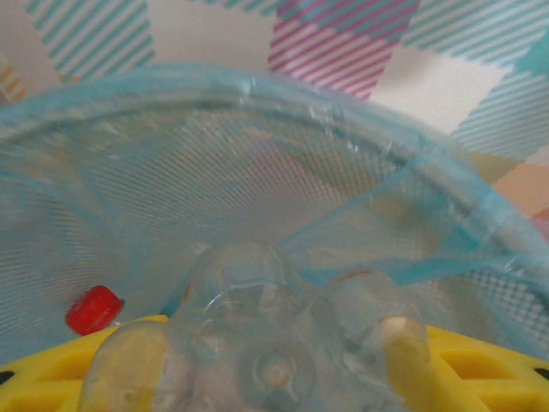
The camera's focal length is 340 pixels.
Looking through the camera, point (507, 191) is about 37.0 cm away.
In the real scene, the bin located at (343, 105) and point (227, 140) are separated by 5.4 cm, point to point.
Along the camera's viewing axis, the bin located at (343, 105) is 14.2 cm out.
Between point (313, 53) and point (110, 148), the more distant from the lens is point (313, 53).
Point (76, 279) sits 19.4 cm from the camera.
